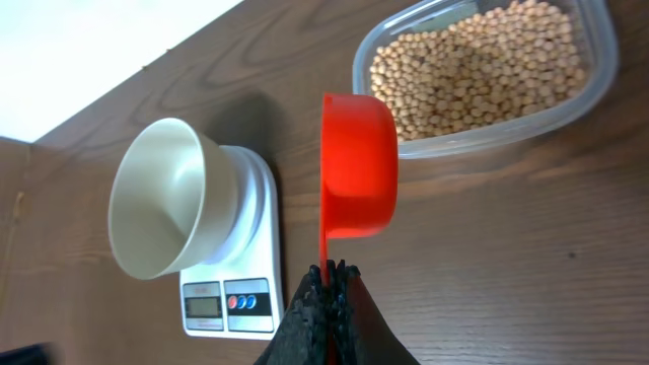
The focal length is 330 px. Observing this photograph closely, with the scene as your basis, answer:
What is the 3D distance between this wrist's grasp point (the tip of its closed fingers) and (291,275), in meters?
0.265

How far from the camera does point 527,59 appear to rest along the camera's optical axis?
0.723ft

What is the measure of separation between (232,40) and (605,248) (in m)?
0.490

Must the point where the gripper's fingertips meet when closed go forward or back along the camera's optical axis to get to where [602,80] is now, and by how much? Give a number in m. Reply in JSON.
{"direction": "forward", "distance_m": 0.086}

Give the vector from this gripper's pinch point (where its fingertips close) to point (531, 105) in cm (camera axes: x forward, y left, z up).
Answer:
(11.9, -13.8, 8.4)

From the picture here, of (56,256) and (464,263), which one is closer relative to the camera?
(464,263)

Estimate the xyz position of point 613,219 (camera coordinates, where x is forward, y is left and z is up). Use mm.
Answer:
(220, -197, -26)

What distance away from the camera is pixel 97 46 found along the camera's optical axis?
55.1cm

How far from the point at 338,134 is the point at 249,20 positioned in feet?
1.461

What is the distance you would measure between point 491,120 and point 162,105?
51.7 centimetres

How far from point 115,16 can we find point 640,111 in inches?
24.68

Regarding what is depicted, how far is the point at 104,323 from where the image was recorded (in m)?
0.523

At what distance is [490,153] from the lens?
269 mm

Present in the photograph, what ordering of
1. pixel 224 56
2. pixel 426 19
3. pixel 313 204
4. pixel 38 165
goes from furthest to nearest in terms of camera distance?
1. pixel 38 165
2. pixel 224 56
3. pixel 313 204
4. pixel 426 19

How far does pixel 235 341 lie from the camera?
0.373 m

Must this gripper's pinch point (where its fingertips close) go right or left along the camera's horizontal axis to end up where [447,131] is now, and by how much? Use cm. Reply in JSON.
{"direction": "right", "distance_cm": 9.2}

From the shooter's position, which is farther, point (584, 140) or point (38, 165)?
point (38, 165)

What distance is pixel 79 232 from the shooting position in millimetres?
632

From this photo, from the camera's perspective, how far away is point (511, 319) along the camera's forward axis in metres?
0.239

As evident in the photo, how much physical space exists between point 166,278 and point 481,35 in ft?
1.542

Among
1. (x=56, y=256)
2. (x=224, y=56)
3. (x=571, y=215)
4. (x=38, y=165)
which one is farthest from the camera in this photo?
(x=38, y=165)

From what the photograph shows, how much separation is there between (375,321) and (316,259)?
276 mm

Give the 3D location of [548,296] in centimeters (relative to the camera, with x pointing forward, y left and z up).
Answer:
(23.0, -16.0, -8.1)

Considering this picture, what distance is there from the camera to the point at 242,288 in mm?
355

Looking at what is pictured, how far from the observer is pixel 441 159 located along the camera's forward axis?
28.9 centimetres

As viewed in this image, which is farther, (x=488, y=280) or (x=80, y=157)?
(x=80, y=157)

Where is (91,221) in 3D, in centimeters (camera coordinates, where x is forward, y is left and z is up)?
(61.3, 43.2, -7.6)
